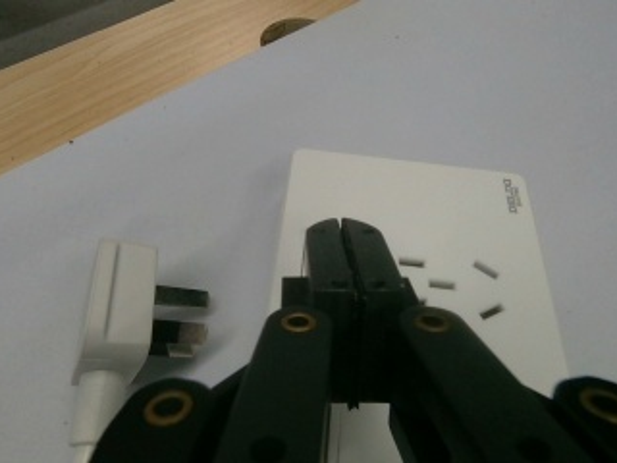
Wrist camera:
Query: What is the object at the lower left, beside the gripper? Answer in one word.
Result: Plug
Query: depth check: the white plug seen at (126, 311) vs the surface at (340, 105), which is farther
Answer in a sentence.
Result: Of the white plug seen at (126, 311) and the surface at (340, 105), the one with the larger depth is the surface at (340, 105).
Query: What is the distance between the camera and the surface at (101, 236) (centimeters)? Round it. Answer in a sentence.
Result: The surface at (101, 236) has a depth from the camera of 15 cm.
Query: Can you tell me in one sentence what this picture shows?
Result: A black robot gripper reaches over a white panel with socket slots, with a white plug lying to its left on a pale surface.
Query: Which has the larger distance to the camera, the surface at (363, 85) or the surface at (66, 282)? Answer in a sentence.
Result: Out of the surface at (363, 85) and the surface at (66, 282), the one further from the camera is the surface at (363, 85).
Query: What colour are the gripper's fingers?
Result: Black
